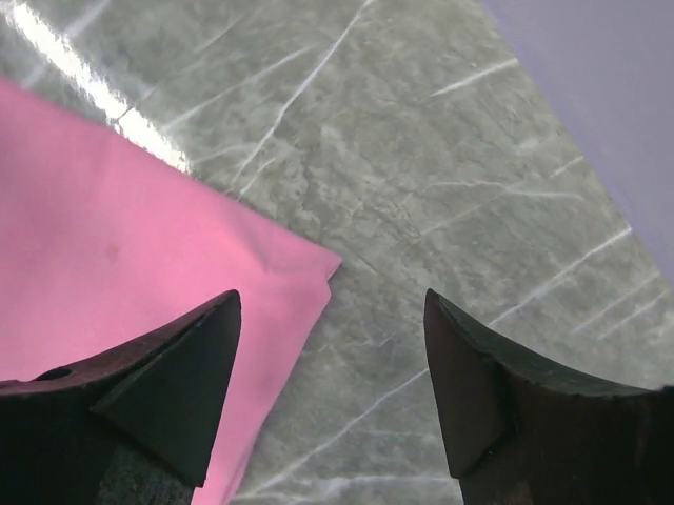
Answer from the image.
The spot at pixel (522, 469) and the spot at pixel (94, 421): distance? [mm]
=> That's roughly 70 mm.
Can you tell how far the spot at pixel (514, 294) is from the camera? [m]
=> Looks like 0.276 m.
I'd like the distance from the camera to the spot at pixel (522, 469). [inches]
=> The depth is 2.7 in.
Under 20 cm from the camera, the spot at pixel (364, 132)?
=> No
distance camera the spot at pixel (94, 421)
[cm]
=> Depth: 6.4 cm.
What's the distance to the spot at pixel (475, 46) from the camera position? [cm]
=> 25.5 cm.
